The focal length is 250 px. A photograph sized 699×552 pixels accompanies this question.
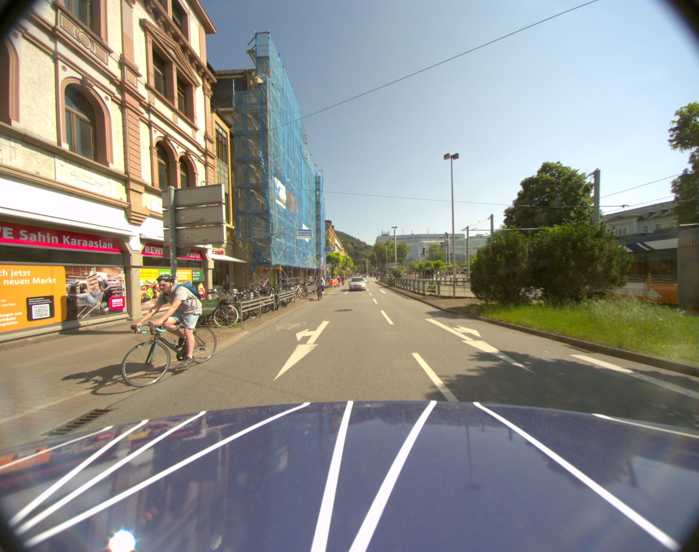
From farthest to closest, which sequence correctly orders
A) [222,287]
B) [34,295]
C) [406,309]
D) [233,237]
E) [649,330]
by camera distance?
1. [233,237]
2. [222,287]
3. [406,309]
4. [34,295]
5. [649,330]

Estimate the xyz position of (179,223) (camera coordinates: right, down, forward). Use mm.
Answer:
(-5109, -1630, 7304)

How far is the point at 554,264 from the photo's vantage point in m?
8.62

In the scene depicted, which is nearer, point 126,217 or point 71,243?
point 71,243

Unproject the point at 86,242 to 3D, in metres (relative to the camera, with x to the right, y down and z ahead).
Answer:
(-8.35, -1.15, 7.75)

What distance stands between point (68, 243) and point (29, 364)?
403 cm

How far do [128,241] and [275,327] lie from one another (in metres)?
6.25

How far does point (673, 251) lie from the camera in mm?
10051

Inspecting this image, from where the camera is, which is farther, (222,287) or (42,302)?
(222,287)

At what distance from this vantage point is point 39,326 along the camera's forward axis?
658cm

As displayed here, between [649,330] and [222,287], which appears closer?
[649,330]

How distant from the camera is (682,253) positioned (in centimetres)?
981

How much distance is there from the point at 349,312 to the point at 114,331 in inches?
328

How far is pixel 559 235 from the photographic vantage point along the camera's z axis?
28.9 feet

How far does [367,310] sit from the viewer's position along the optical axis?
1132 cm

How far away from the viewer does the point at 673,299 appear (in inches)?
398

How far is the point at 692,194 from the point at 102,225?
4976cm

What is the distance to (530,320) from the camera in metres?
7.07

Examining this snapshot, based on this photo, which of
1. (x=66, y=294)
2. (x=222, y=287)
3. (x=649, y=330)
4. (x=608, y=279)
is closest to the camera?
(x=649, y=330)

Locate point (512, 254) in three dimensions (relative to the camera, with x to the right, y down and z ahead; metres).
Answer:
(5.95, -0.88, 9.04)

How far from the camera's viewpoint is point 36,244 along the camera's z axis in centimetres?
654

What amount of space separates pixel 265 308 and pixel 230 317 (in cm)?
134

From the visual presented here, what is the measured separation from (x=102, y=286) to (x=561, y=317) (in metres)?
14.3
